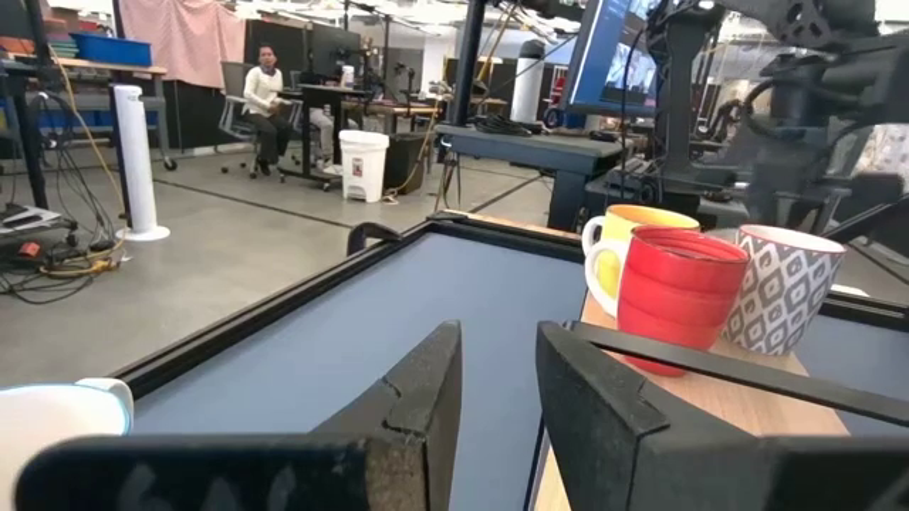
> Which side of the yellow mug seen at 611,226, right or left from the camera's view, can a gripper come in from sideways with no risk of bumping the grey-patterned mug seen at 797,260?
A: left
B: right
A
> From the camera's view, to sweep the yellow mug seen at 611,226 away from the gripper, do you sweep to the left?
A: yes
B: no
B
